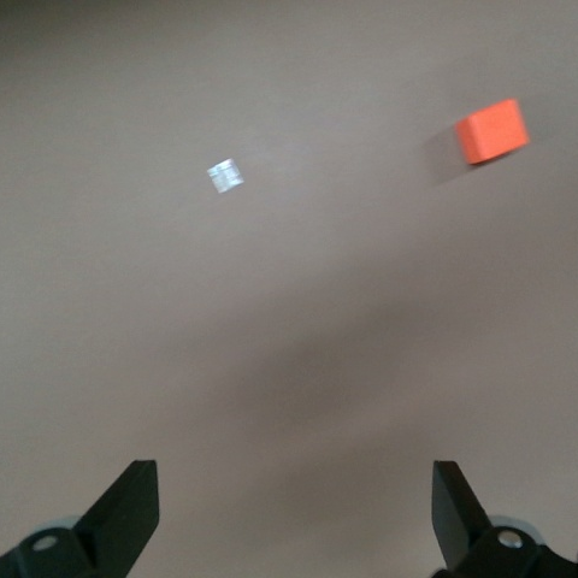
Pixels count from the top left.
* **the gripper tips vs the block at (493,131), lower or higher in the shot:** lower
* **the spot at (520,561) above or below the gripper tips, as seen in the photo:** below
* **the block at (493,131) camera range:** 482 mm
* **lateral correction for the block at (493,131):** right
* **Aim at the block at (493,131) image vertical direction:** up
